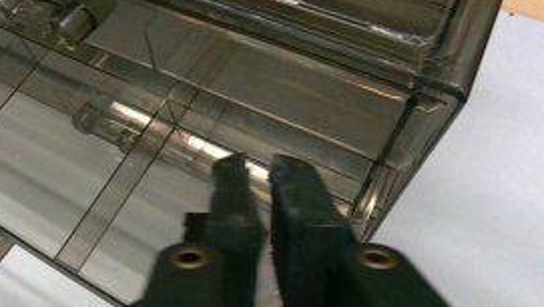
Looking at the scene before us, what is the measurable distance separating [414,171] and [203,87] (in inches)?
2.31

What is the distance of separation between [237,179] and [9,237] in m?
0.079

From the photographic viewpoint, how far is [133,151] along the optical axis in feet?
0.663

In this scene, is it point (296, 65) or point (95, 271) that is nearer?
point (296, 65)

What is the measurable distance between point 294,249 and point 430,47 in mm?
53

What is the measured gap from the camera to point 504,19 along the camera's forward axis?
9.82 inches

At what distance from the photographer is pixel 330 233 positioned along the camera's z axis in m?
0.077

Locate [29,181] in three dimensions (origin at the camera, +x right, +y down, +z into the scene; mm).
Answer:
(-115, 13, 194)

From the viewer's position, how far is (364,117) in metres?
0.107

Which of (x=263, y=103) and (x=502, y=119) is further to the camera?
(x=502, y=119)

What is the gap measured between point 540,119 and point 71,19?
0.677ft

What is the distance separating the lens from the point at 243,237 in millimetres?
77

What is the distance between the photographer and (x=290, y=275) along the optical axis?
0.078m

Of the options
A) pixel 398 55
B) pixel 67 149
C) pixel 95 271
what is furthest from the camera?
pixel 67 149

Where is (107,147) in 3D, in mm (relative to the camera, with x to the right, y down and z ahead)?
(-80, -3, 204)

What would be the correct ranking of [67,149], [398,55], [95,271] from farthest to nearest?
[67,149] > [95,271] > [398,55]

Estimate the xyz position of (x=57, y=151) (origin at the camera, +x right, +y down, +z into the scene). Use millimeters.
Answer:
(-105, -1, 203)

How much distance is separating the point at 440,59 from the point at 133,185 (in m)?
0.144

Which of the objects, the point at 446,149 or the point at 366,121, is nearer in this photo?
the point at 366,121

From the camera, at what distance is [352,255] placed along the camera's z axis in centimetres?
7.3

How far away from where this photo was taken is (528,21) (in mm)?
249

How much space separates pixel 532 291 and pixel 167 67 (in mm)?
159

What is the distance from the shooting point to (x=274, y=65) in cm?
9.7
